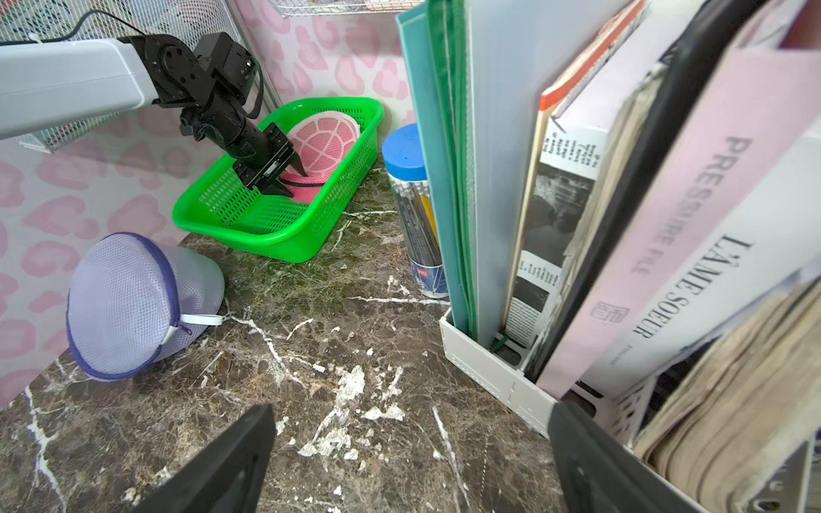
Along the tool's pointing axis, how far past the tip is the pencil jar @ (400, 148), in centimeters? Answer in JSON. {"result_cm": 21.3}
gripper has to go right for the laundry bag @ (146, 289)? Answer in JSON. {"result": false}
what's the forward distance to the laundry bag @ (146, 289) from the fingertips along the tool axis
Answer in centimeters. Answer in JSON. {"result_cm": 23.7}
